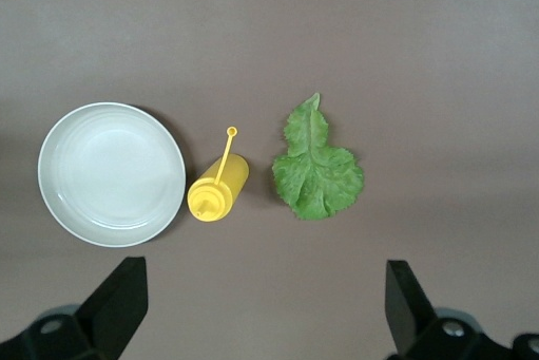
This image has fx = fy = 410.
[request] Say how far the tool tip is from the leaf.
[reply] My estimate: 0.384 m.
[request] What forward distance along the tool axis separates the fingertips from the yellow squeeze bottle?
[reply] The yellow squeeze bottle is 0.245 m ahead.
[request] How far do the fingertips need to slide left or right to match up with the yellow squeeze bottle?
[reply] It's 0.071 m left.
